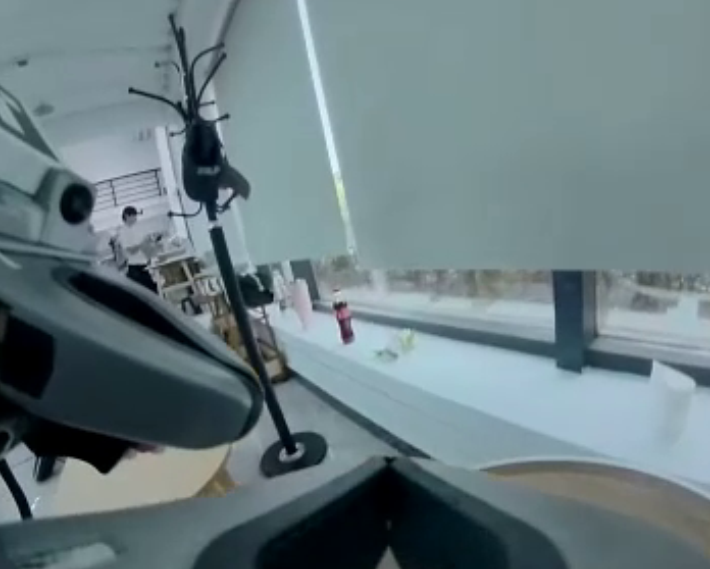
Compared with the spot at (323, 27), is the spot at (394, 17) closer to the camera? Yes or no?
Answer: Yes
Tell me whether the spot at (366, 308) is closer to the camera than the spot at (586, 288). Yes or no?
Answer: No
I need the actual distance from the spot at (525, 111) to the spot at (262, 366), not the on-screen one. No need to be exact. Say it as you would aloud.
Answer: One thousand two hundred fifty millimetres
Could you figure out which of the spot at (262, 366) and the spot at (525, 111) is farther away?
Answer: The spot at (262, 366)
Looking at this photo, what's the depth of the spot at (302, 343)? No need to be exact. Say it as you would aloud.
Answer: One thousand six hundred forty-two millimetres
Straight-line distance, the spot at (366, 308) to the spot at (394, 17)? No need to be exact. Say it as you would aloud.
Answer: One thousand three hundred four millimetres
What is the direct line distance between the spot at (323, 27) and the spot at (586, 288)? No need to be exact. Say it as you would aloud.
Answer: One thousand three hundred eighty-six millimetres
